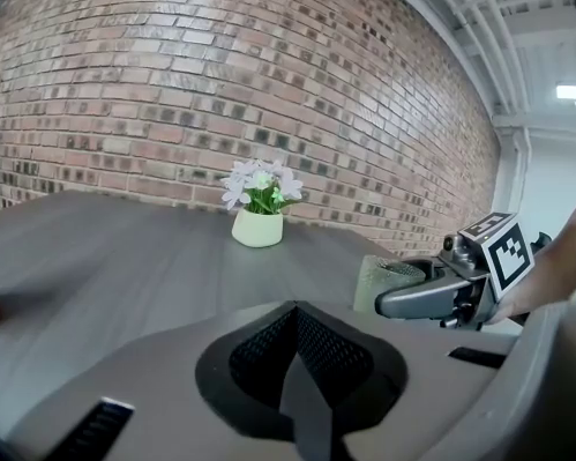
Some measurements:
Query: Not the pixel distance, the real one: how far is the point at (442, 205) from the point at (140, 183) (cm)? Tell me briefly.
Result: About 180.3 centimeters, straight-line.
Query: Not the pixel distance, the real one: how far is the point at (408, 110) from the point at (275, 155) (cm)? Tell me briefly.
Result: About 79.8 centimeters, straight-line.
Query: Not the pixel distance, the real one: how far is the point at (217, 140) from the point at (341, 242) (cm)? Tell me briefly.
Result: About 54.9 centimeters, straight-line.
